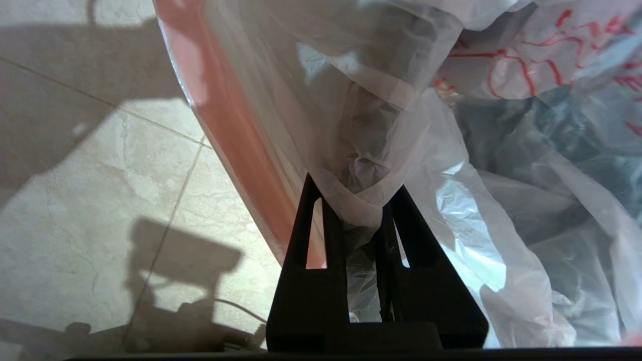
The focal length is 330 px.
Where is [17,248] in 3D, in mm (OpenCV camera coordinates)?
(-415, 88, 444)

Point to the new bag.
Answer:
(502, 225)

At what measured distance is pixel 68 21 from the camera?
0.329 meters

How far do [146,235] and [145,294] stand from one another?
112mm

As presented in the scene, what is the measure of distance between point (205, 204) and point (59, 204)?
0.607 ft

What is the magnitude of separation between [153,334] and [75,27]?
46.1 centimetres

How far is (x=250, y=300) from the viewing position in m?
0.525

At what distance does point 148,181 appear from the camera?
0.417 m

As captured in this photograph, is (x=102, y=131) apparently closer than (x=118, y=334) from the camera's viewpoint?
Yes

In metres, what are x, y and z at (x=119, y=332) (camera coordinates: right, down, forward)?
(-0.329, 0.242, 0.529)

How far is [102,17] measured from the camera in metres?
0.329

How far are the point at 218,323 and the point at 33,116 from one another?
1.271ft

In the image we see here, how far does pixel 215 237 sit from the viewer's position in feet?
1.525

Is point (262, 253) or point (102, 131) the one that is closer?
point (102, 131)

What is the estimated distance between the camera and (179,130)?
38.9cm

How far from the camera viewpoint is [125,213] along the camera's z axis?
43.6 centimetres

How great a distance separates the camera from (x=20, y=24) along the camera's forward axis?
1.073 ft

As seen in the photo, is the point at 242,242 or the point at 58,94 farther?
the point at 242,242
